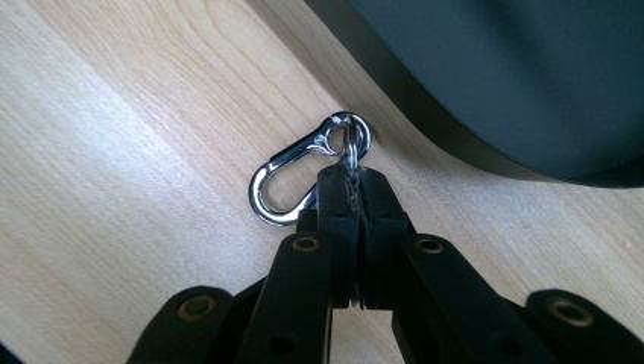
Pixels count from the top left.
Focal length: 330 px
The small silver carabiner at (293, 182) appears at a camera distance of 12.3 cm.
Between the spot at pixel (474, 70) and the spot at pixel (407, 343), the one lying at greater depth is the spot at pixel (474, 70).
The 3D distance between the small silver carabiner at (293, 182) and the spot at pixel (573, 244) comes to 11.2 cm.
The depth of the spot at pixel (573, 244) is 12.9 cm.
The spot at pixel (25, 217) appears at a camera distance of 11.7 cm.
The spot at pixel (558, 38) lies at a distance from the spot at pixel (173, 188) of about 15.5 cm.
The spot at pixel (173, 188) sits 12.0 cm from the camera.
